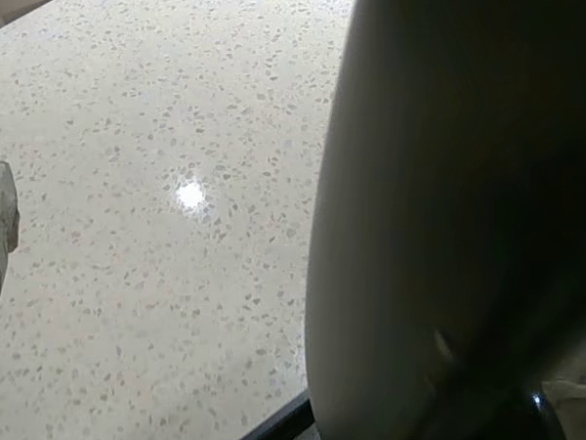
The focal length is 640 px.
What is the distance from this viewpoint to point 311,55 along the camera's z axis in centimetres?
38.1

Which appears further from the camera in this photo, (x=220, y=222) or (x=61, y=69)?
(x=61, y=69)

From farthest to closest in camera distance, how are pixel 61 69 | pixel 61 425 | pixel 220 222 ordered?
pixel 61 69 → pixel 220 222 → pixel 61 425

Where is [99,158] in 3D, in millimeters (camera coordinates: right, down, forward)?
(-108, -34, 340)

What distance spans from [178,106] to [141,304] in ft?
0.42

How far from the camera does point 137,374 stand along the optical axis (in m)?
0.27

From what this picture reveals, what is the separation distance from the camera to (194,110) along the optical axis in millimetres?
358

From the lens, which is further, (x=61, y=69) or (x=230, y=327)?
(x=61, y=69)

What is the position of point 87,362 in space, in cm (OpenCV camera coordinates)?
(-9.1, 6.3, 26.9)

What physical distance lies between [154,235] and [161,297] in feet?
0.12

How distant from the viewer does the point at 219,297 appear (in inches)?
11.28

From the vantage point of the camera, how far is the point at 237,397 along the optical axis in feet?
0.85

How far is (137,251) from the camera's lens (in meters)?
0.30

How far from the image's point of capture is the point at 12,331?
280 mm

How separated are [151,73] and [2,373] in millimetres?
198

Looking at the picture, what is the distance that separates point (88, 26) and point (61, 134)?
0.330ft

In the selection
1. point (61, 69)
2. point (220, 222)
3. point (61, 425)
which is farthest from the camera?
point (61, 69)

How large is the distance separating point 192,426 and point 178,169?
13.8cm

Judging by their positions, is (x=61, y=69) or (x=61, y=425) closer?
(x=61, y=425)

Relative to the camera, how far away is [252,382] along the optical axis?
26.2 cm

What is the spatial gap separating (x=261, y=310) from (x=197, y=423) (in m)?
0.06

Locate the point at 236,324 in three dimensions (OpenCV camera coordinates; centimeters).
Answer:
(-2.5, 4.6, 27.8)

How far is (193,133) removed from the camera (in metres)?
0.35
